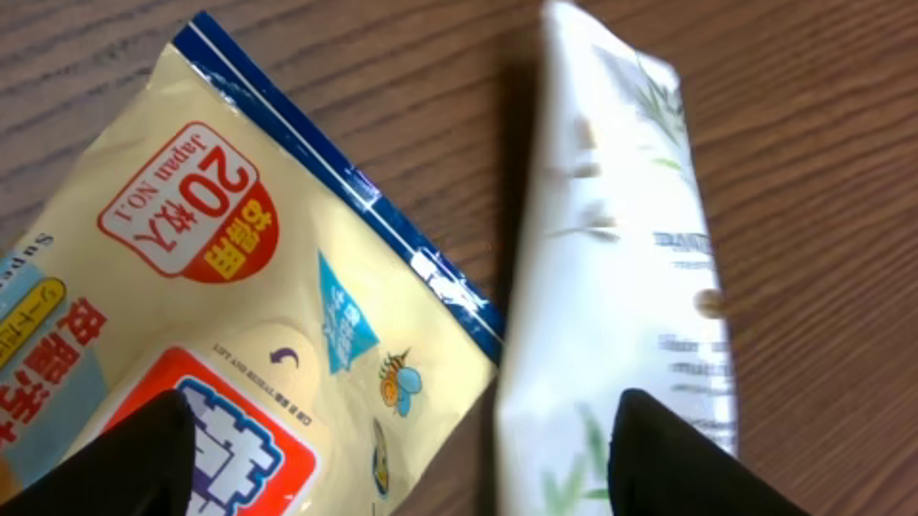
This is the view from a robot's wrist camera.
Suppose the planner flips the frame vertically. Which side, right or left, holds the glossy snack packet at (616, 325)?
right
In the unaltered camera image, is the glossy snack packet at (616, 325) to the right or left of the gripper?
right
